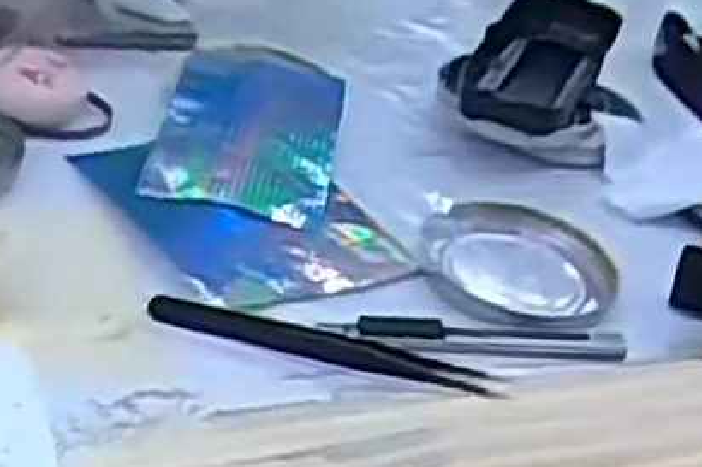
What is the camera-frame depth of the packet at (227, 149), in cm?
62.9
